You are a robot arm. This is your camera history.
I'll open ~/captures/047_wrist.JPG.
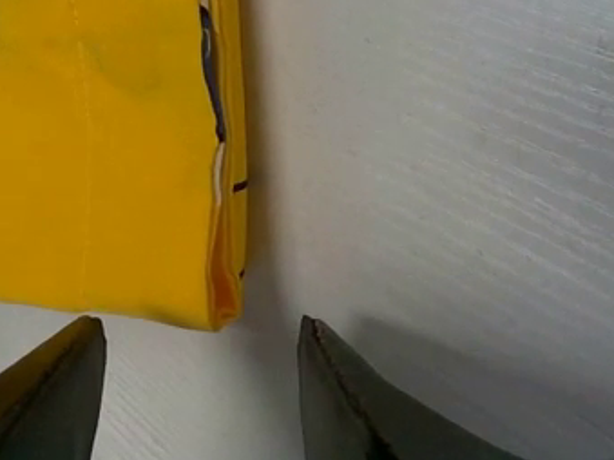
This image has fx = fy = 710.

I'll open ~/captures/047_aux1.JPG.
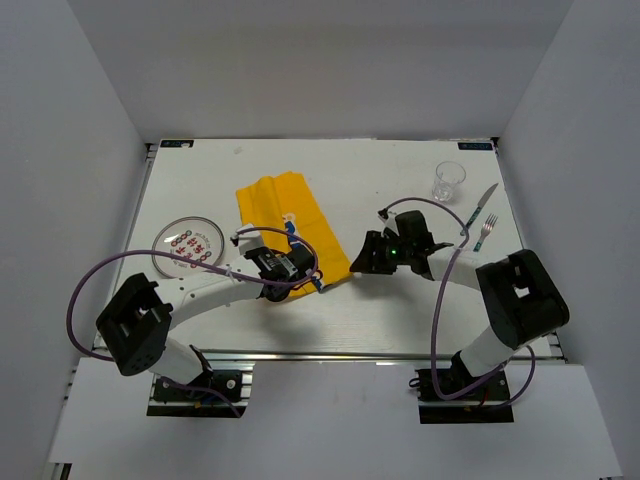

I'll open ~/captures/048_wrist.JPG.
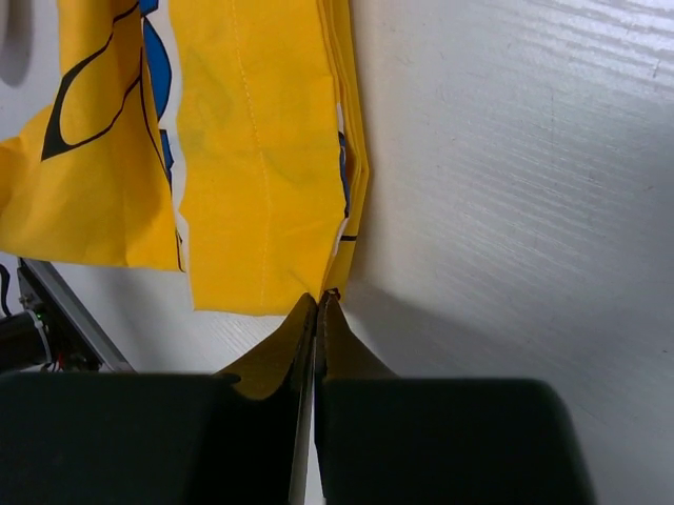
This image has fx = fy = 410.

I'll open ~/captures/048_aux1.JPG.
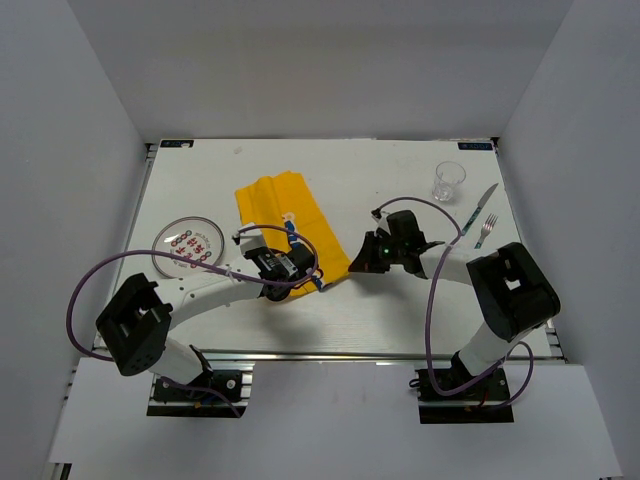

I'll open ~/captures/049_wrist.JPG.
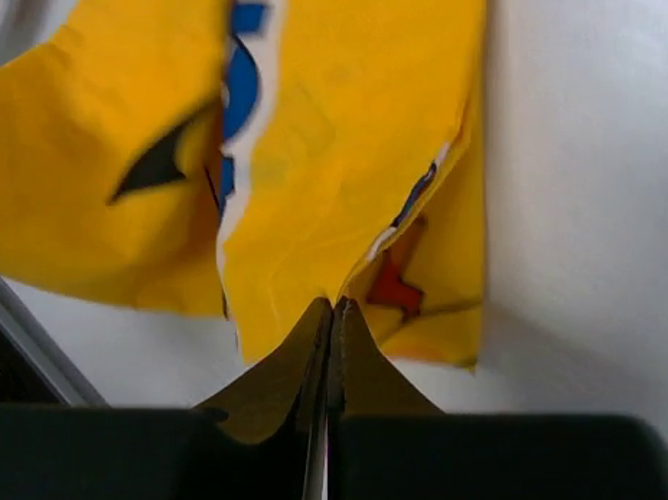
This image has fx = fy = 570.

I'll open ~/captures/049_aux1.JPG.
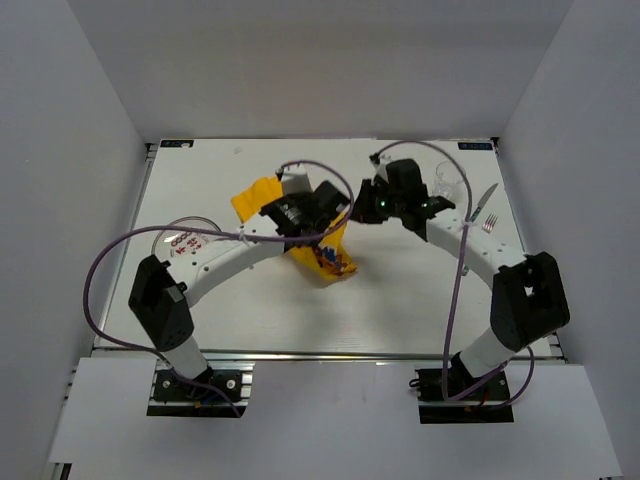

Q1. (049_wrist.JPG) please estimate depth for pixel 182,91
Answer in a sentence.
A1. The depth is 252 mm.

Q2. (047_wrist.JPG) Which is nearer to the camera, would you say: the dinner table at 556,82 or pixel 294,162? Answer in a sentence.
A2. That would be the dinner table at 556,82.

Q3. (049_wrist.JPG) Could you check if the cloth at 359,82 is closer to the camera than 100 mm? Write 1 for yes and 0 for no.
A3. 0

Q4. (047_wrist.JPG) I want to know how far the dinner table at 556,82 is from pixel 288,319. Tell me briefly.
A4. Roughly 79 mm.

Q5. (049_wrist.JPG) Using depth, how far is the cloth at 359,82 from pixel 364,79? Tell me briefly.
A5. Looks like 2 mm.

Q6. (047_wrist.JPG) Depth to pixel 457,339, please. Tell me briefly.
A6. About 146 mm.

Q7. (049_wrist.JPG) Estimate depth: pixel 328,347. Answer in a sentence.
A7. That's 107 mm.

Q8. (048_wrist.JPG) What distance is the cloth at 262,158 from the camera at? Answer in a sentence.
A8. It's 162 mm away.

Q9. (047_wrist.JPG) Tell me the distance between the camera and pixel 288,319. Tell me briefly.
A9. Roughly 170 mm.

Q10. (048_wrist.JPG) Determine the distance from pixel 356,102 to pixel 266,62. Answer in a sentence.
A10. My estimate is 37 mm.

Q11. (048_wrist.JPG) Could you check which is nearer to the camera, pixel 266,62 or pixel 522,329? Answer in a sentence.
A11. Pixel 522,329 is closer to the camera.

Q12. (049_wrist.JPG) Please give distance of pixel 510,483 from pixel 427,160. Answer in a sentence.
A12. They're about 179 mm apart.

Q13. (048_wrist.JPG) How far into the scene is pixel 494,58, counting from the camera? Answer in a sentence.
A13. Pixel 494,58 sits about 114 mm away.

